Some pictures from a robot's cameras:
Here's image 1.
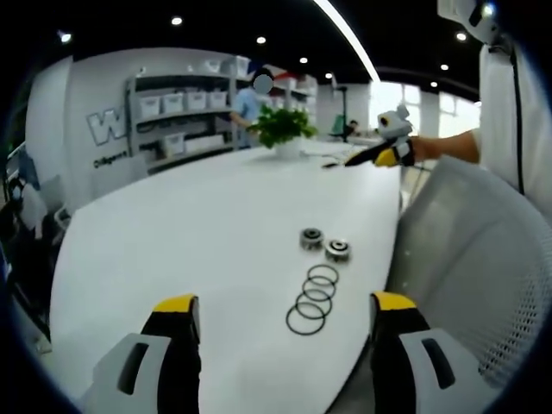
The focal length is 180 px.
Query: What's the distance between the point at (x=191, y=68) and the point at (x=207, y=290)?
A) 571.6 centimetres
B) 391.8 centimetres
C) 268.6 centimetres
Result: C
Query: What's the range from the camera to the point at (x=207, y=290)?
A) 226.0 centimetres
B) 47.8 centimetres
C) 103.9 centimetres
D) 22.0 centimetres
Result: D
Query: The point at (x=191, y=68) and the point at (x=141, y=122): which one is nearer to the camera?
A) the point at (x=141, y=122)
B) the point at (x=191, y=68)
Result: A
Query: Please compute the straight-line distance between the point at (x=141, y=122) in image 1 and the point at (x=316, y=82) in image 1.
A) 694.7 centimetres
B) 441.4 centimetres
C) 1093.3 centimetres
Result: B
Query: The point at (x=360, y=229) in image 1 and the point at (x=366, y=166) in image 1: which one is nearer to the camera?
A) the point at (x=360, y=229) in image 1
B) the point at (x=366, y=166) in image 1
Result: A
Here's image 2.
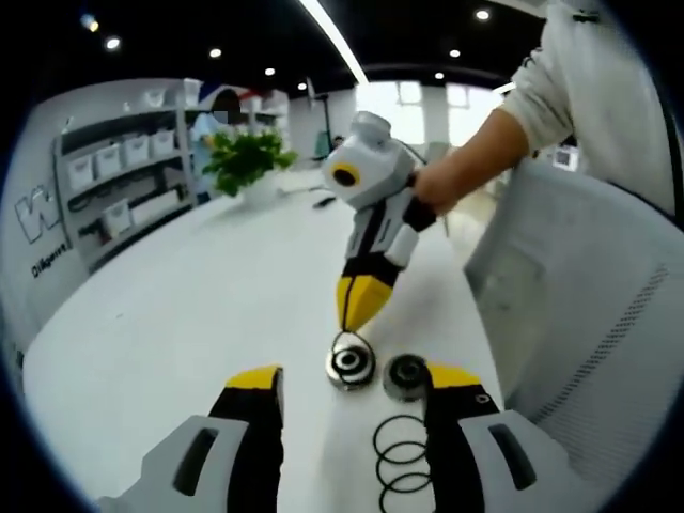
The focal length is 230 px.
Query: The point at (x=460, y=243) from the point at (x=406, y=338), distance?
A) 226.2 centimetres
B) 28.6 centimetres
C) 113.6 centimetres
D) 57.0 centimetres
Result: A
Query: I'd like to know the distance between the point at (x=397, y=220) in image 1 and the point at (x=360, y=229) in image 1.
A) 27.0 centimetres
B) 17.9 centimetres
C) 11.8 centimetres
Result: C
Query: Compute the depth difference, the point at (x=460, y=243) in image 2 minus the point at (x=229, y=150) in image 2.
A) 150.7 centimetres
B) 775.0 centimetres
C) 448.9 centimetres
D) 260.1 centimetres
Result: A
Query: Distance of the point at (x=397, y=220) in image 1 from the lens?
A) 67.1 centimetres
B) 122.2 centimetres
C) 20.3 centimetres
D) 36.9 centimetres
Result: D
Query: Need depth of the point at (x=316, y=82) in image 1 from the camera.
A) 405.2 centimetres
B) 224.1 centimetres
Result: A
